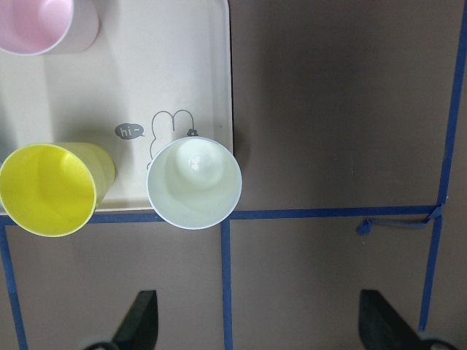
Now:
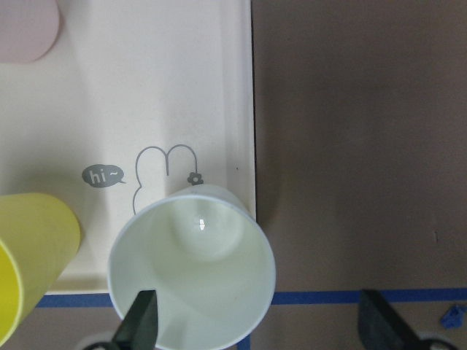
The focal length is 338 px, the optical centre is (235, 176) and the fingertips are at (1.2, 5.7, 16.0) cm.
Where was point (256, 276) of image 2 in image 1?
[233, 190]
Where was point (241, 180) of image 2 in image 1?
[223, 134]
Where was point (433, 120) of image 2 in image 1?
[353, 93]
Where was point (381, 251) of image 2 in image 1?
[317, 182]
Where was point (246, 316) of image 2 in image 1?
[223, 211]
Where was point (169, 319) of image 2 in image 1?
[179, 214]
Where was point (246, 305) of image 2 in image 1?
[225, 206]
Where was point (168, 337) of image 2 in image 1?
[179, 221]
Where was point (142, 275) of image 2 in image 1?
[162, 191]
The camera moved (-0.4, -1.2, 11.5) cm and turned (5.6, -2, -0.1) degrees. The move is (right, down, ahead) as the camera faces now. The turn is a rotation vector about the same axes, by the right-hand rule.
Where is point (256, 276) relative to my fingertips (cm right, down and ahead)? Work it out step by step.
Match in image 1: (233, 190)
Lens distortion: small
Without the rotation = (233, 190) rotated by (-5.6, 2, 0.1) degrees = (245, 223)
Disparity in y = 223 - 276 = -53 px
Pixels from centre = 223 - 176 = 47 px
Depth = (focal length · move down - pixels from centre · move ahead) / disparity = (338 · (-1.2) - 47 · 11.5) / (-53) = (-405.6 - 540.5) / (-53) = -946.1 / (-53) = 17.9 cm
Right of the camera = (x - centre x) · depth / focal length = (256 - 235) · 17.9 / 338 = 1.1 cm
Down from the camera = (y - centre y) · depth / focal length = (276 - 176) · 17.9 / 338 = 5.3 cm
Offset = (right, down, depth) - fingertips = (1.1, 5.3, 17.9) - (1.2, 5.7, 16.0) = (-0.1, -0.4, 1.9) cm
Between the fingers? no
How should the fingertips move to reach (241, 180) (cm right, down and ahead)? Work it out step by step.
Match in image 1: (223, 134)
Lens distortion: small
Without the rotation = (223, 134) rotated by (-5.6, 2, 0.1) degrees = (235, 167)
Disparity in y = 167 - 180 = -13 px
Pixels from centre = 167 - 176 = -9 px
Depth = (focal length · move down - pixels from centre · move ahead) / disparity = (338 · (-1.2) - (-9) · 11.5) / (-13) = (-405.6 - (-103.5)) / (-13) = -302.1 / (-13) = 23.2 cm
Right of the camera = (x - centre x) · depth / focal length = (241 - 235) · 23.2 / 338 = 0.4 cm
Down from the camera = (y - centre y) · depth / focal length = (180 - 176) · 23.2 / 338 = 0.3 cm
Offset = (right, down, depth) - fingertips = (0.4, 0.3, 23.2) - (1.2, 5.7, 16.0) = (-0.8, -5.4, 7.2) cm
Between the fingers? no
